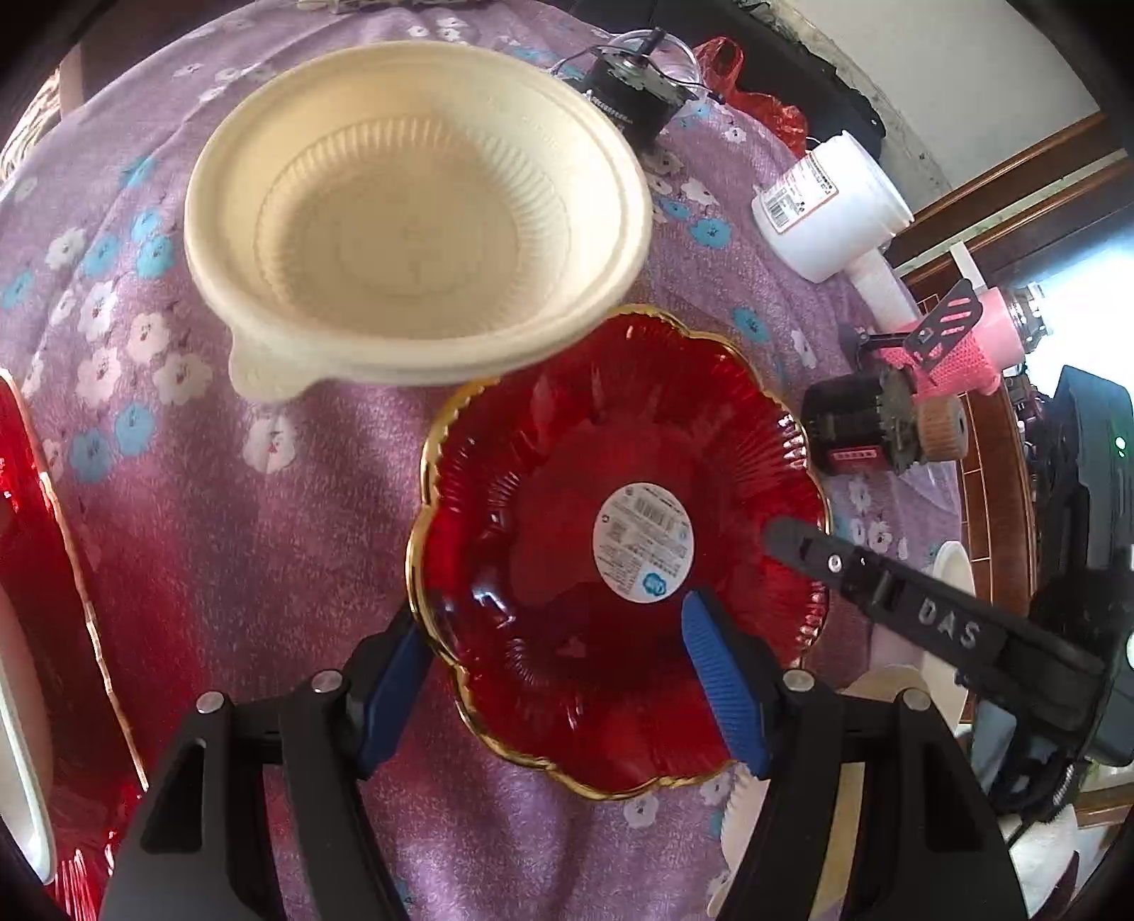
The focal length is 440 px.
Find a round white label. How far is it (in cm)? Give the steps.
Location: (609, 559)
Opposite edges: (643, 482), (643, 603)
Span in pixels = 603 − 482 = 121 px
Actual span ≈ 4.5 cm
Depth = focal length × actual span ÷ span in pixels = 440 × 4.5 ÷ 121 = 16.4 cm
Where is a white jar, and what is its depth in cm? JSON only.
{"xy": [828, 205], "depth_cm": 20.7}
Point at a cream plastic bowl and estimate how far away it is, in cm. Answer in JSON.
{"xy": [418, 234], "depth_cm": 13.9}
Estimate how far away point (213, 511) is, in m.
0.095
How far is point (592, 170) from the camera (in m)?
0.129
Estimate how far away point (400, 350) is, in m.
0.091
